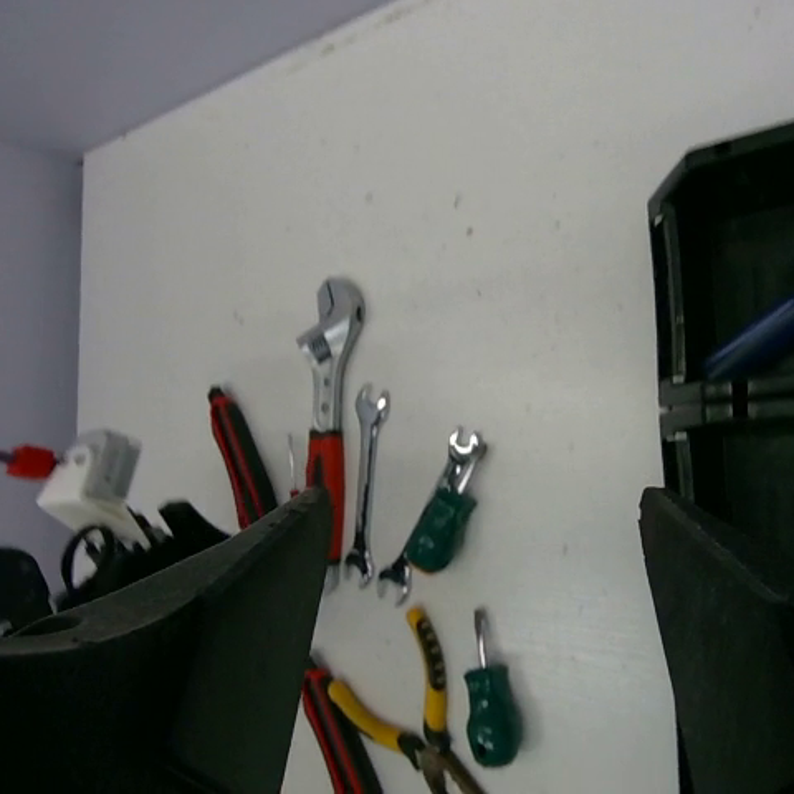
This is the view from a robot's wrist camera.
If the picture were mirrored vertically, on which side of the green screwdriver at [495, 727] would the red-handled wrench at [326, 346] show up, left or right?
left
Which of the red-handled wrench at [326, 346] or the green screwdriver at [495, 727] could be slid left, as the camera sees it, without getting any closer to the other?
the red-handled wrench
